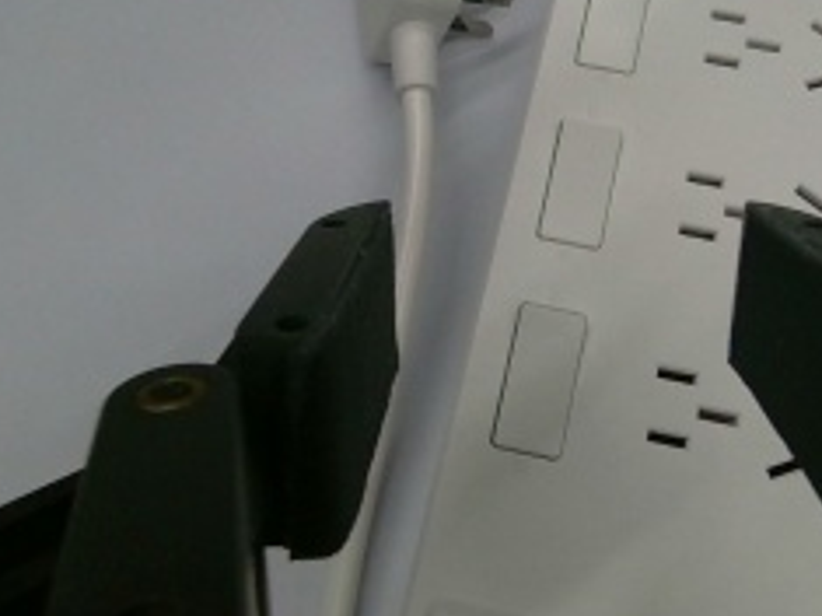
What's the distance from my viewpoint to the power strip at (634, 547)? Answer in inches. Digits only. 5.4
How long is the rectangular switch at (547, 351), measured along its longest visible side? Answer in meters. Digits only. 0.029
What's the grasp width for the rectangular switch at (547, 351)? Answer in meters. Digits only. 0.013
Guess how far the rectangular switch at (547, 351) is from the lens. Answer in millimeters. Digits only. 149
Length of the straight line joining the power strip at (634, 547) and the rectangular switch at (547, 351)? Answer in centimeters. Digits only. 3.9
